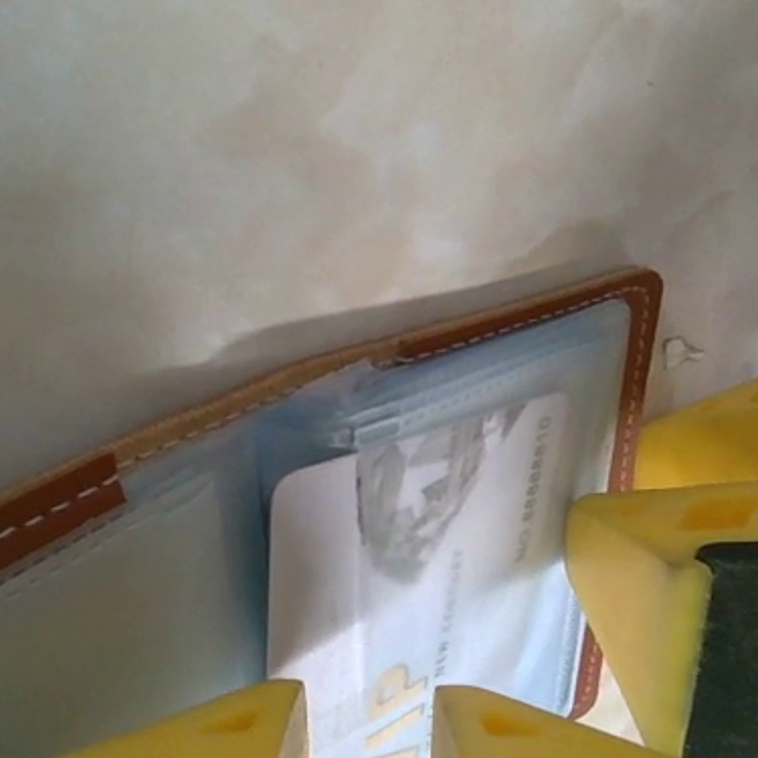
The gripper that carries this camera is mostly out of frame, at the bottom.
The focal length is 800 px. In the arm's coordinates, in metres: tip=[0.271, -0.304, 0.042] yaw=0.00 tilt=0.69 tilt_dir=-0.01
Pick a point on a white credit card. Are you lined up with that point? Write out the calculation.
White credit card: at (419, 546)
Where the gripper would land if it went straight down: (303, 657)
Offset right in the image ≈ 0.019 m
Offset up in the image ≈ 0.009 m
Image right, in the arm's axes = (cos(yaw), sin(yaw)) = (cos(0.00), sin(0.00)) = (1.000, 0.000)
Image up, in the arm's axes = (-sin(yaw), cos(yaw)) = (0.000, 1.000)
Move = offset right · image right + offset up · image up = 0.019 · (1.000, 0.000) + 0.009 · (0.000, 1.000) = (0.019, 0.009) m
New position = tip + move = (0.271, -0.304) + (0.019, 0.009) = (0.290, -0.295) m
Length of the move = √(0.019² + 0.009²) = 0.021 m
Lined up (within 0.02 m)? 0.021 ≥ 0.02, so no
